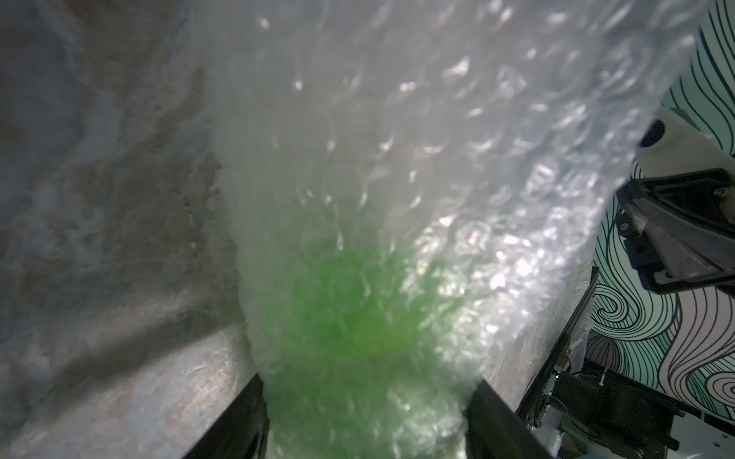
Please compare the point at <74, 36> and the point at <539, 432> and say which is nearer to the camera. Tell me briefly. The point at <74, 36>, by the look of it.
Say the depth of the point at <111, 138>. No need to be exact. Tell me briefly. I'd say 3 inches.
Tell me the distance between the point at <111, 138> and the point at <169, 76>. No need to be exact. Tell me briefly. I'd say 1 inch.
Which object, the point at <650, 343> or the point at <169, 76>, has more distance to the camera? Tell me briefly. The point at <650, 343> is deeper.
